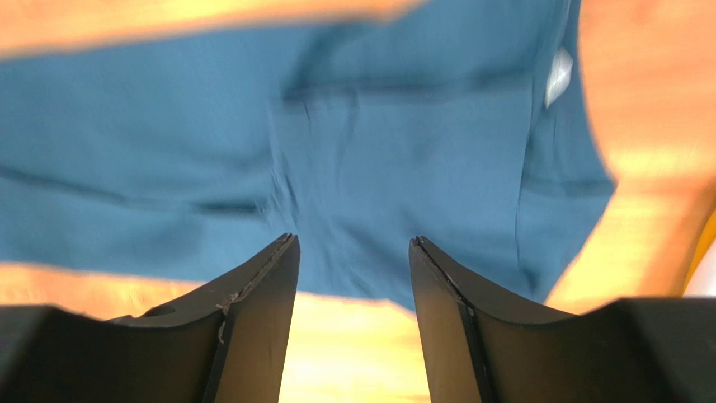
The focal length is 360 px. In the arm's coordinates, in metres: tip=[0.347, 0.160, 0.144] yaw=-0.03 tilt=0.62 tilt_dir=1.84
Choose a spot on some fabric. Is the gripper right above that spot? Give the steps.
Fabric: at (359, 135)
Where the gripper would land: (389, 172)
Gap right in the image ≈ -0.023 m
Gap up in the image ≈ 0.028 m
Image right, in the arm's axes = (cos(yaw), sin(yaw)) = (cos(-0.03), sin(-0.03)) = (1.000, -0.030)
Image up, in the arm's axes = (-sin(yaw), cos(yaw)) = (0.030, 1.000)
Move = gap right × image right + gap up × image up = -0.023 × (1.000, -0.030) + 0.028 × (0.030, 1.000) = (-0.022, 0.029) m
New position = tip + move = (0.347, 0.160) + (-0.022, 0.029) = (0.325, 0.189) m
Distance to move = √((-0.022)² + 0.029²) = 0.036 m
Lined up (within 0.02 m)? 0.036 ≥ 0.02, so no
